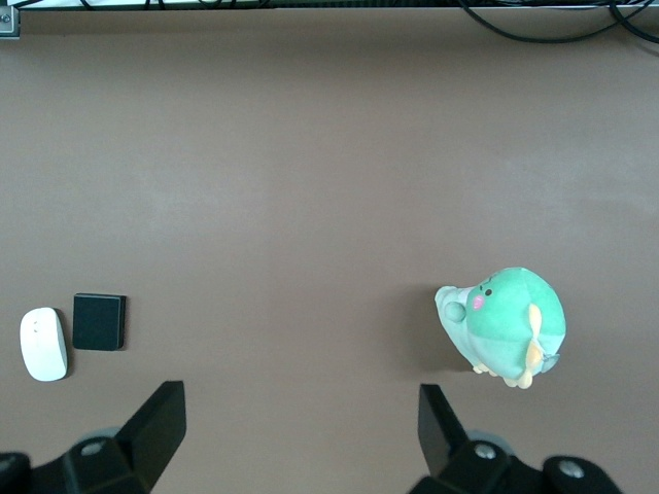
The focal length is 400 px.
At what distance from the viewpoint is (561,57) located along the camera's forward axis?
593mm

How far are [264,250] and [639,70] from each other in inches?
24.58

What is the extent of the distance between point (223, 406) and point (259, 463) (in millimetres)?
105

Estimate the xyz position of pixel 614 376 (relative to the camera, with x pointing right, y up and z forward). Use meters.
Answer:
(0.423, -0.191, 0.592)

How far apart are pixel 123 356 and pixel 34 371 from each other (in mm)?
131

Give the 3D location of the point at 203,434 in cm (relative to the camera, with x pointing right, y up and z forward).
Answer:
(-19.9, -28.9, 61.3)

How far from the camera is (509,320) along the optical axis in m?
0.42

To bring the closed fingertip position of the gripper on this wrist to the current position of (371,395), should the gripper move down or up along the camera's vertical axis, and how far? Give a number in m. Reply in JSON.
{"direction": "down", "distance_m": 0.164}

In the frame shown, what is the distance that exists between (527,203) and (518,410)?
31.2 cm

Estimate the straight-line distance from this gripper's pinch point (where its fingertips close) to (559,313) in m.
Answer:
0.37

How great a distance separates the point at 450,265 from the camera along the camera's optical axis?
59.9 cm

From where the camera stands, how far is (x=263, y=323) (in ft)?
2.00

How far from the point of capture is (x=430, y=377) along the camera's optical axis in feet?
1.97

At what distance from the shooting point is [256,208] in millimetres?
609

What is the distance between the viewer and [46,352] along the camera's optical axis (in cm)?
59.7

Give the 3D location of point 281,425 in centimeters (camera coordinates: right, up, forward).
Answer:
(-7.7, -27.2, 60.9)

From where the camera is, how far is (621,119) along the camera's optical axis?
59.1 centimetres

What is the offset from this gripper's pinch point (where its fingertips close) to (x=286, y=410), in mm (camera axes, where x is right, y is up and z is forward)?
(-59, -188, 445)

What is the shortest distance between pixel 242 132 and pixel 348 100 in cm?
16.9

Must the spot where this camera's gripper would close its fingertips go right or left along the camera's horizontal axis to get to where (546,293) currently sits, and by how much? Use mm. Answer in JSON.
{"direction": "right", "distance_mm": 242}

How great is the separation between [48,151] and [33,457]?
482 millimetres

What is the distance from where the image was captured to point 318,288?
0.61 meters
